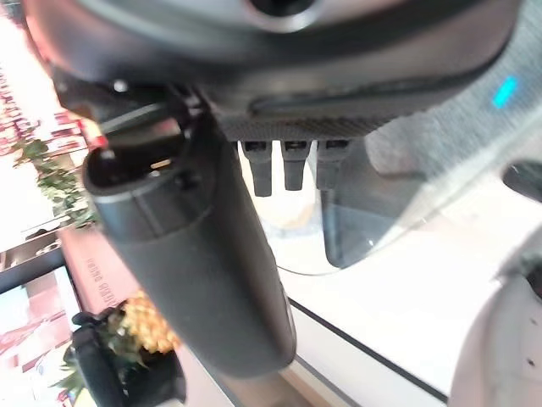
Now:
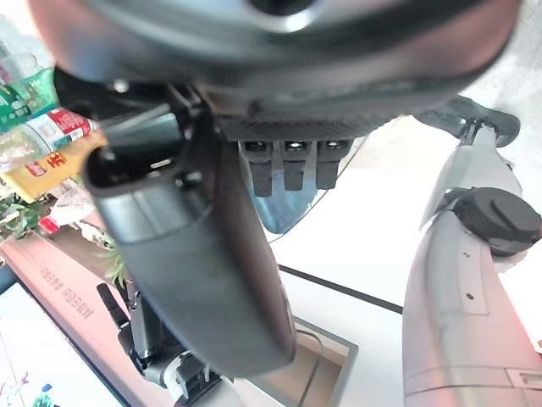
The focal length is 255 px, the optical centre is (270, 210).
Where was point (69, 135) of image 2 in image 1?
hidden
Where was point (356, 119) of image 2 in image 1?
on the gripper
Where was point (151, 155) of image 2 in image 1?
on the gripper
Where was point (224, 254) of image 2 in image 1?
on the gripper
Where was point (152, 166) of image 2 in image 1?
on the gripper
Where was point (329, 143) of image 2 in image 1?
on the gripper
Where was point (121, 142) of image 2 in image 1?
on the gripper
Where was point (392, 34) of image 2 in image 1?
on the gripper
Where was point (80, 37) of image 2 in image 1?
on the gripper
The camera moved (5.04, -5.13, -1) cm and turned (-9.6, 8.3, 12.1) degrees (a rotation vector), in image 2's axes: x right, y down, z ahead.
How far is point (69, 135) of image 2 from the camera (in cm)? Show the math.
Same point in image 1: hidden, so can't triangulate
Depth by eye ≈ 46.4 cm
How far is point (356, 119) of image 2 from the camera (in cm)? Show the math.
Same point in image 1: it moves with the camera, so can't triangulate
Depth by eye ≈ 6.5 cm
